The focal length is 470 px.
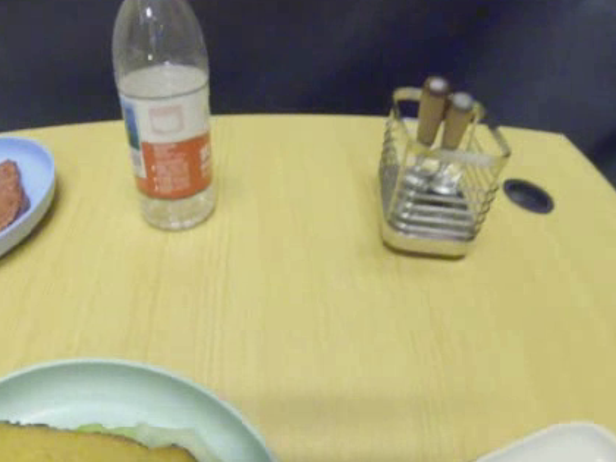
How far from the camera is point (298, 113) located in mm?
676

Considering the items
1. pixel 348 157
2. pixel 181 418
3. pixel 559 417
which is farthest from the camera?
pixel 348 157

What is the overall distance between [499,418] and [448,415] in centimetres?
3.8

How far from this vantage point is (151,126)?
298 mm

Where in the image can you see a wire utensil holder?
[442, 176]

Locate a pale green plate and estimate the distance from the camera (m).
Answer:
[84, 390], 0.224 m

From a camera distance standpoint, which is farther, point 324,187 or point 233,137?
point 233,137

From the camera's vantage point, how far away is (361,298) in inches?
13.12

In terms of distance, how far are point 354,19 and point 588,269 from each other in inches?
17.99

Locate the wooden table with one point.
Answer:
(348,332)

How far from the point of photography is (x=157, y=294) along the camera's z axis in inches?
12.35

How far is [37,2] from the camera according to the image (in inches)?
19.12

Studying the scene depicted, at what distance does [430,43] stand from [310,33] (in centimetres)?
18.1

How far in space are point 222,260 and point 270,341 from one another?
8.9 centimetres

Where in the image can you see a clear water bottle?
[163, 103]

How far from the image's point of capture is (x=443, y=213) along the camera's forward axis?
36.2 cm

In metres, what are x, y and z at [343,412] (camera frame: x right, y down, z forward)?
(0.025, 0.117, 0.254)

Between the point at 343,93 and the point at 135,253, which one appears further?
the point at 343,93

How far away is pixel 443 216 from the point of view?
0.362 metres

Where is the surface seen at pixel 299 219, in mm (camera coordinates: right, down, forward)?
(-6, -11, 401)

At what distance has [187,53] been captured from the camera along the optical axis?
27.5 centimetres
